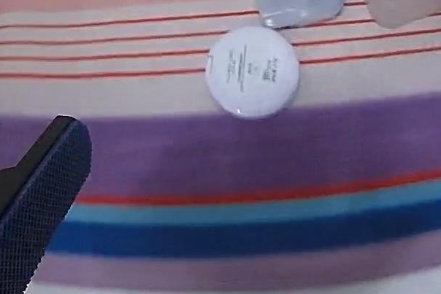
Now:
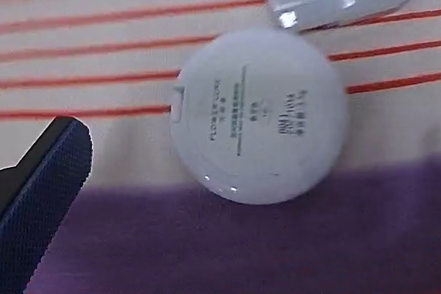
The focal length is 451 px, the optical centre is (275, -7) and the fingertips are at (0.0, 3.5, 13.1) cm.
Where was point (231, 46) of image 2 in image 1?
[238, 36]
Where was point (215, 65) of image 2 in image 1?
[230, 45]
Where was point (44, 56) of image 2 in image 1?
[124, 41]
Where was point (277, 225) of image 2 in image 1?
[259, 133]
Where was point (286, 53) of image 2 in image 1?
[268, 40]
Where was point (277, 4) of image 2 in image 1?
[264, 13]
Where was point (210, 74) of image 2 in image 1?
[227, 49]
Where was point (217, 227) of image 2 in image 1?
[227, 134]
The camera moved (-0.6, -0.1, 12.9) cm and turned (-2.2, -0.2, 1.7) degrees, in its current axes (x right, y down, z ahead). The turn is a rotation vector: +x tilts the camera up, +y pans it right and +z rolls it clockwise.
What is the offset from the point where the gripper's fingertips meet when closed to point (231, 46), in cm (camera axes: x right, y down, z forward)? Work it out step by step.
Match in image 1: (238, 36)
Lens distortion: small
With the camera's turn undone = (238, 36) rotated by (2.2, 0.2, -1.7) degrees = (241, 20)
Disparity in y = 20 - 46 = -26 px
Pixels from centre = 20 - (-7) = 27 px
Depth = (focal length * move down - pixels from centre * move ahead) / disparity = (451 * (-0.1) - 27 * 12.9) / (-26) = (-45.1 - 348.3) / (-26) = -393.4 / (-26) = 15.1 cm
Right of the camera = (x - centre x) * depth / focal length = (231 - 275) * 15.1 / 451 = -1.5 cm
Down from the camera = (y - centre y) * depth / focal length = (46 - (-7)) * 15.1 / 451 = 1.8 cm
Offset = (right, down, depth) - fingertips = (-1.5, 1.8, 15.1) - (0.0, 3.5, 13.1) = (-1.5, -1.7, 2.0) cm
Between the fingers? no
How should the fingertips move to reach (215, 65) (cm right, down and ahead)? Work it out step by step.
Match in image 1: (230, 45)
Lens distortion: small
With the camera's turn undone = (230, 45) rotated by (2.2, 0.2, -1.7) degrees = (233, 29)
Disparity in y = 29 - 65 = -36 px
Pixels from centre = 29 - (-7) = 36 px
Depth = (focal length * move down - pixels from centre * move ahead) / disparity = (451 * (-0.1) - 36 * 12.9) / (-36) = (-45.1 - 464.4) / (-36) = -509.5 / (-36) = 14.2 cm
Right of the camera = (x - centre x) * depth / focal length = (215 - 275) * 14.2 / 451 = -1.9 cm
Down from the camera = (y - centre y) * depth / focal length = (65 - (-7)) * 14.2 / 451 = 2.3 cm
Offset = (right, down, depth) - fingertips = (-1.9, 2.3, 14.2) - (0.0, 3.5, 13.1) = (-1.9, -1.2, 1.1) cm
Between the fingers? maybe
